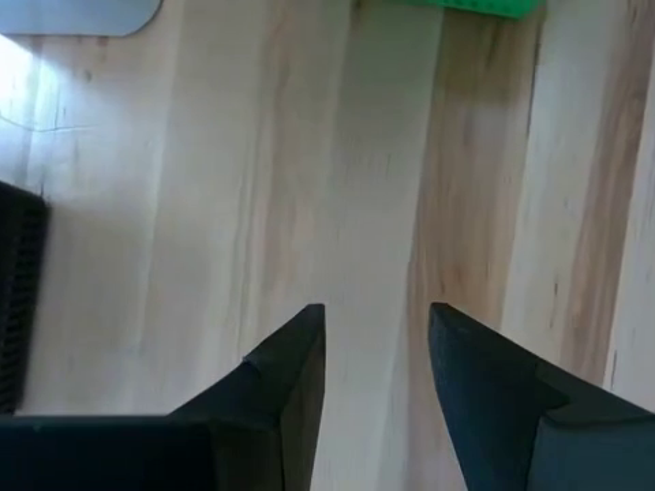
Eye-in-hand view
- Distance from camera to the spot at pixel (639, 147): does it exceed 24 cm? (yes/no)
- no
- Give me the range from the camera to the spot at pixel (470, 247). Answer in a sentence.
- It's roughly 20.1 cm from the lens.
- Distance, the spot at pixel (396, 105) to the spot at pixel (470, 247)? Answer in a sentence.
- They're about 7.5 cm apart.
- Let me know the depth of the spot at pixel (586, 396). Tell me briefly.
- Around 6.1 cm.
